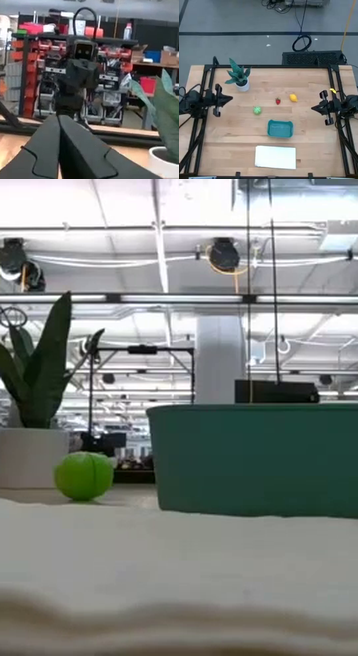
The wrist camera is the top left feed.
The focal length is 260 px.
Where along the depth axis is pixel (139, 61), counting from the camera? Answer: Roughly 365.4 cm.
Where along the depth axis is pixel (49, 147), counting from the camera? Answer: Roughly 7.4 cm.
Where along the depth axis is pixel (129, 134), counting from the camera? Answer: Roughly 83.2 cm.
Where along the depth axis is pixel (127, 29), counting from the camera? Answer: Roughly 247.2 cm.
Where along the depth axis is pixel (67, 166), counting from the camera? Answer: Roughly 8.5 cm.
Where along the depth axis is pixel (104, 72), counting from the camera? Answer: Roughly 63.1 cm.
